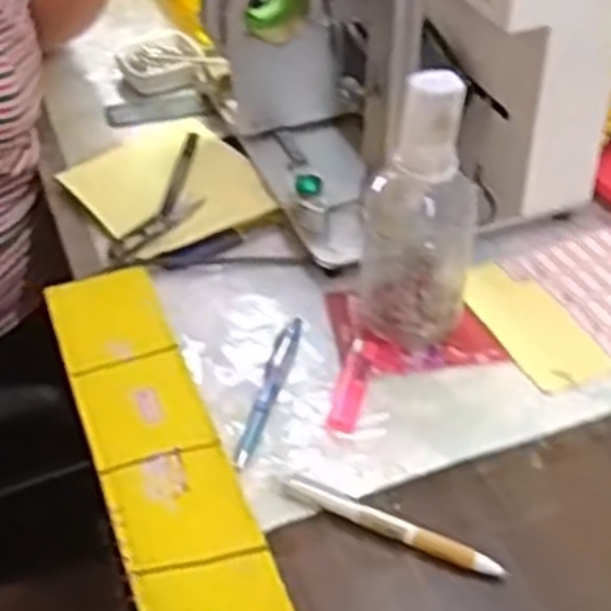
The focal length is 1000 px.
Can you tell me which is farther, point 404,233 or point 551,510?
point 404,233

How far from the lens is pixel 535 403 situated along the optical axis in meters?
0.70

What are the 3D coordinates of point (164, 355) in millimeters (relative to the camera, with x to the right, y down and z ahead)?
(-101, 35, 715)

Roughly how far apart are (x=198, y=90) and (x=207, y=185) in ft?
0.63

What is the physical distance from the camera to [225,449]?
65.5 centimetres

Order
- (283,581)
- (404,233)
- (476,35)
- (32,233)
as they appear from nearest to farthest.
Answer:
1. (283,581)
2. (404,233)
3. (476,35)
4. (32,233)

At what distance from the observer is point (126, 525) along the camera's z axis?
605 mm

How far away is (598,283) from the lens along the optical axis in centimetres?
78.5

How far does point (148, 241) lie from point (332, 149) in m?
0.20

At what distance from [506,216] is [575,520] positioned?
0.28 metres

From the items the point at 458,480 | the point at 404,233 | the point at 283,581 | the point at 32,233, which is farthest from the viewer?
the point at 32,233

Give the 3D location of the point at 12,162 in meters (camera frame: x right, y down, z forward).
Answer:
(-0.270, -0.131, 0.899)

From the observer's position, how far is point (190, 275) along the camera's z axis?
79.6 cm

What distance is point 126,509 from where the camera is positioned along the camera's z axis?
0.61m

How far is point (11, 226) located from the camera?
0.92m

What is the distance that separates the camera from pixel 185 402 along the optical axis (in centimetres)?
68.3

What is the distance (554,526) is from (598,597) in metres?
0.05

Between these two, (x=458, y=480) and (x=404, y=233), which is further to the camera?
(x=404, y=233)

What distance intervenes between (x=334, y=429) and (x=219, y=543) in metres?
0.12

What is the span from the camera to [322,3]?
859 millimetres

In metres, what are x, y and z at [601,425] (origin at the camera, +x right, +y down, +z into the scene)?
(0.193, 0.078, 0.683)

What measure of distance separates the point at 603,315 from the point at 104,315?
1.209 feet

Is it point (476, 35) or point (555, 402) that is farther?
point (476, 35)
